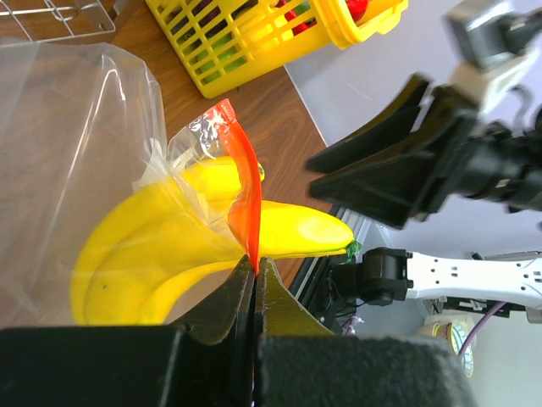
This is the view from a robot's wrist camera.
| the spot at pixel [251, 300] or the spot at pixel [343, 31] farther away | spot at pixel [343, 31] |
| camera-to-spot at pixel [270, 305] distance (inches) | 3.6 |
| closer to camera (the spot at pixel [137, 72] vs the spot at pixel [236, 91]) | spot at pixel [137, 72] |
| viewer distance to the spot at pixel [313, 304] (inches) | 22.4 |
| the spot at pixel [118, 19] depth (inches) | 12.4 |
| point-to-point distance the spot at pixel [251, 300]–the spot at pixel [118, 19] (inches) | 13.1 |
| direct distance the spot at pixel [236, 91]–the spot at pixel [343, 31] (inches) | 10.4 |
